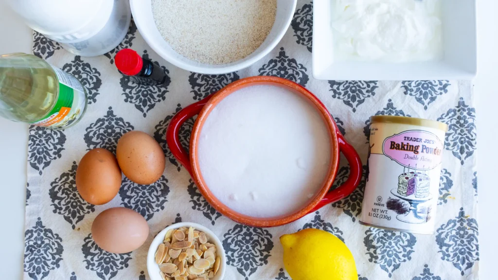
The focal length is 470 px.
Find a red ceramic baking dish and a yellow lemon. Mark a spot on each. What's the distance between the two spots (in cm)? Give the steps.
Red ceramic baking dish: pixel (215, 201), depth ~ 46.7 cm
Yellow lemon: pixel (317, 256), depth ~ 44.7 cm
Gap in the image plane ~ 11.0 cm
Depth gap = 46.7 - 44.7 = 2.0 cm
Distance = sqrt(gap in the image plane**2 + depth gap**2) = sqrt(11.0**2 + 2.0**2) = 11.2 cm
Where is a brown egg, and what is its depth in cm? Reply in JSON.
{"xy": [98, 177], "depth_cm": 46.5}
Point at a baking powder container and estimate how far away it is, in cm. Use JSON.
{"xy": [403, 173], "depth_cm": 44.9}
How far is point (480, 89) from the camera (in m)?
0.510
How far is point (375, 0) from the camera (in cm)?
45.0
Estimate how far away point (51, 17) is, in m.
0.415
